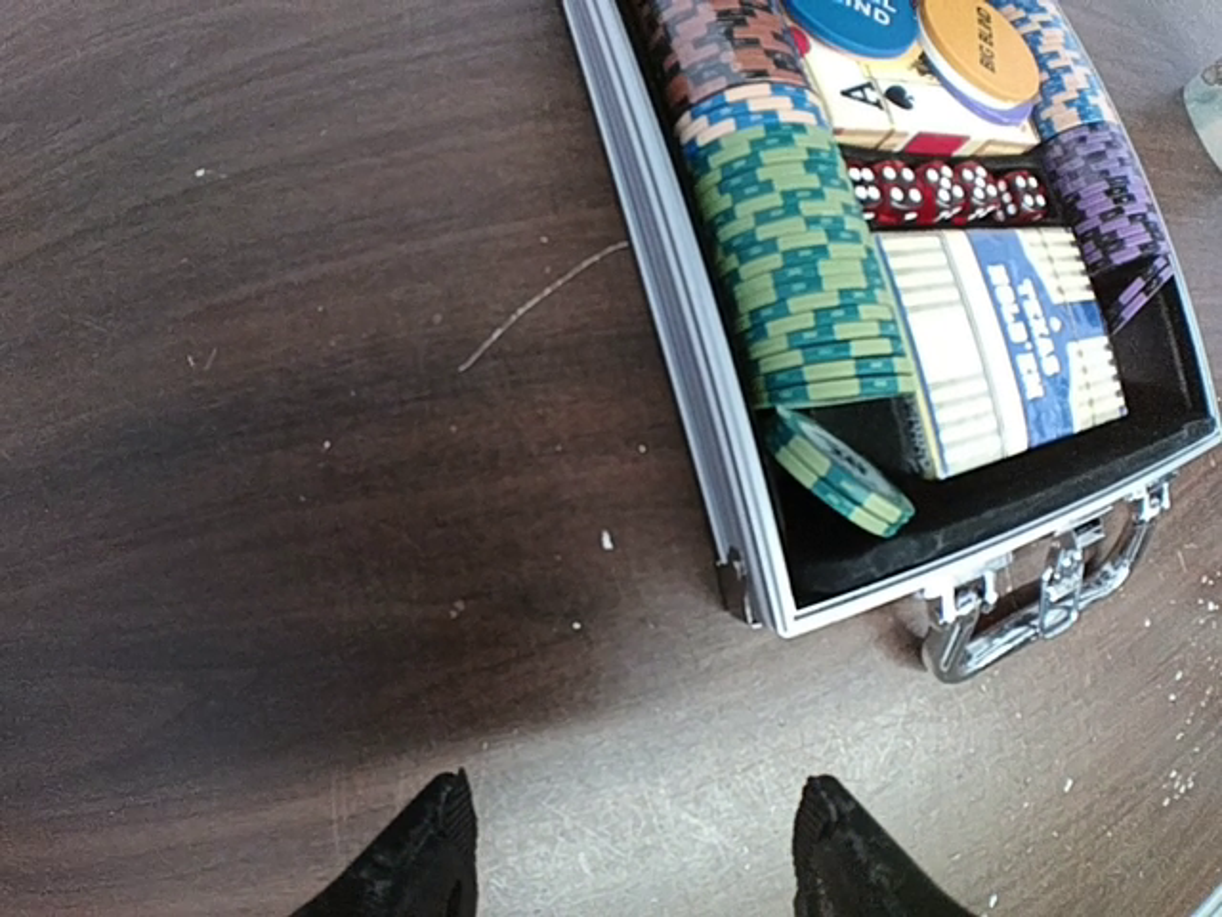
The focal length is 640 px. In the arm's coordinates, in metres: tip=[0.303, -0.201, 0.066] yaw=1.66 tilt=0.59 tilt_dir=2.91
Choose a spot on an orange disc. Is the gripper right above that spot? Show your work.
Orange disc: pixel (978, 54)
Going straight down, the gripper lands at: (584, 725)
Offset right in the picture ≈ 0.114 m
Offset up in the picture ≈ 0.193 m
Picture right, in the arm's axes = (cos(yaw), sin(yaw)) = (cos(1.66), sin(1.66)) = (-0.089, 0.996)
Picture up, in the arm's axes = (-sin(yaw), cos(yaw)) = (-0.996, -0.089)
Move = offset right × picture right + offset up × picture up = 0.114 × (-0.089, 0.996) + 0.193 × (-0.996, -0.089) = (-0.202, 0.096) m
New position = tip + move = (0.303, -0.201) + (-0.202, 0.096) = (0.101, -0.105) m
Length of the move = √((-0.202)² + 0.096²) = 0.224 m
Lined up (within 0.02 m)? 0.224 ≥ 0.02, so no
